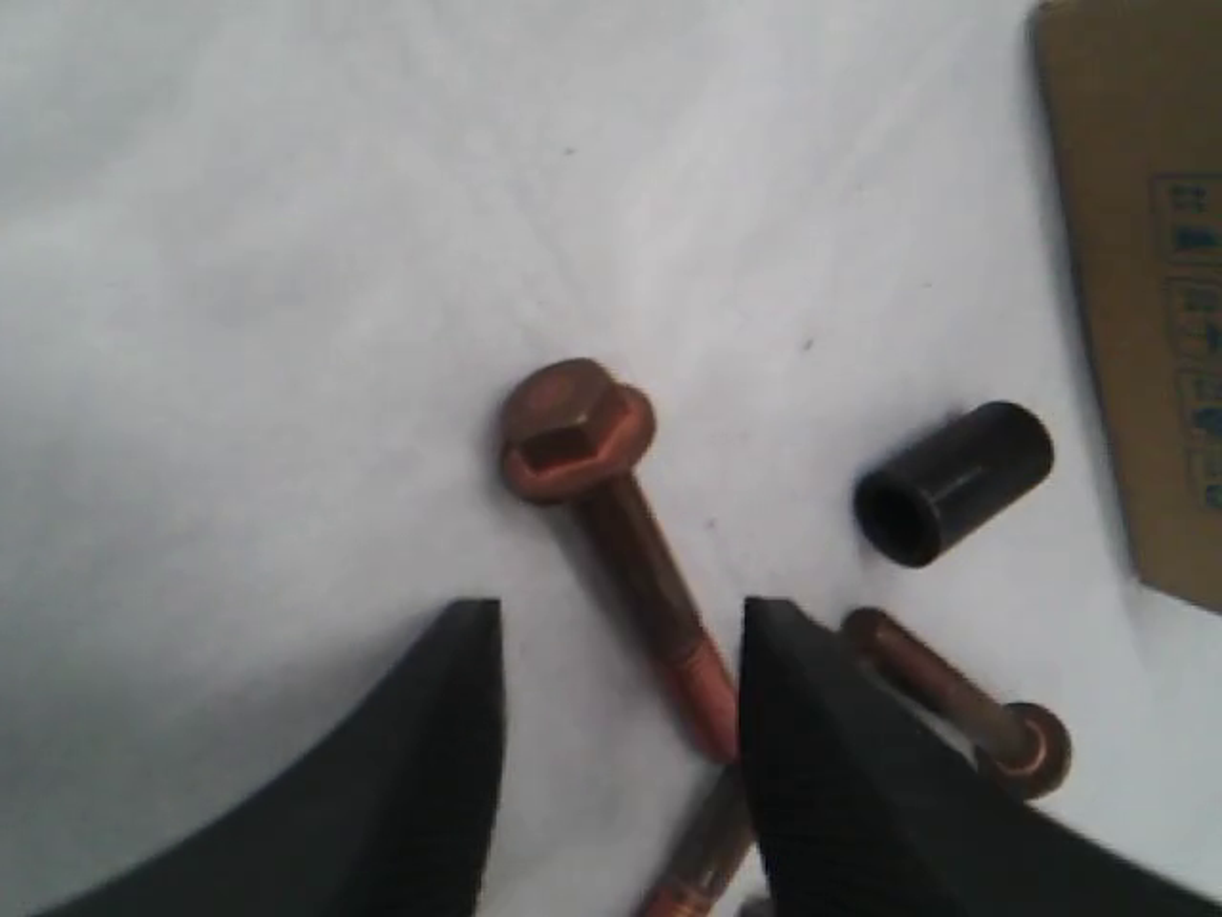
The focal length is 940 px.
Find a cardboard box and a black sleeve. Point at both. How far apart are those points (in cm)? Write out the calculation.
Cardboard box: at (1146, 287), depth ≈ 16.2 cm
Black sleeve: at (953, 482), depth ≈ 14.5 cm
Difference in the image plane ≈ 5.0 cm
Depth difference = 16.2 - 14.5 = 1.7 cm
Straight-line distance = √(difference in the image plane² + depth difference²) = √(5.0² + 1.7²) = 5.3 cm
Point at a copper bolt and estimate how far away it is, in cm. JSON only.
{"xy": [608, 470], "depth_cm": 10.4}
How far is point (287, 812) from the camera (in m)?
0.072
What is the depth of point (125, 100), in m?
0.084
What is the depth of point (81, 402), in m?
0.087
